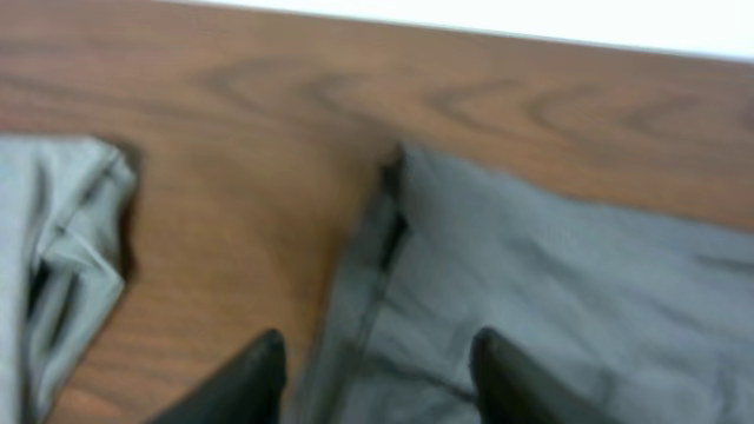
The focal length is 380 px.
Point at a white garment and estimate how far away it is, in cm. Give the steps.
Pixel: (66, 176)
Edge pixels: (67, 138), (67, 375)
Size in the image = 375 - 138 = 237 px
True size ≈ 14.3 cm
Distance from the camera = focal length · true size / size in the image = 380 · 14.3 / 237 = 22.9 cm
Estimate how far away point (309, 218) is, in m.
0.282
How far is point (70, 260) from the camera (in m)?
0.218
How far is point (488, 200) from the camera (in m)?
0.310
